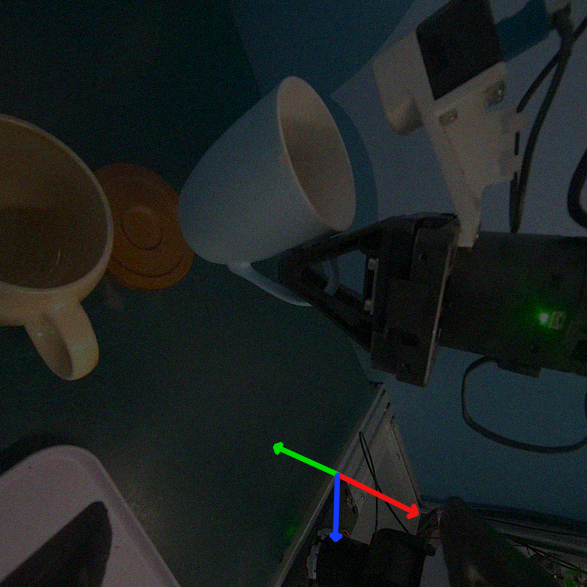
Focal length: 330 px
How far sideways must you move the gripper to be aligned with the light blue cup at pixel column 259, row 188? Something like 0.6 cm to the left.
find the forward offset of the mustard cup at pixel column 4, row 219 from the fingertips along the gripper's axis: Roughly 17.2 cm.
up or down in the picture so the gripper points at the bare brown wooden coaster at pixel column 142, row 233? Nudge it up.
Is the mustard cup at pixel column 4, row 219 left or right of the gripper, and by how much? 18.2 cm to the left, roughly.
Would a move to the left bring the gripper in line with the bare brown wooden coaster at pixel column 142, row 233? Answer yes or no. Yes.
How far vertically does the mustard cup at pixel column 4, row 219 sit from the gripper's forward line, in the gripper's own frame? Roughly 4.7 cm up.
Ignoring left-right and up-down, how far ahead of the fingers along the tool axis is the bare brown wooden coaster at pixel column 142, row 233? Close to 24.2 cm.
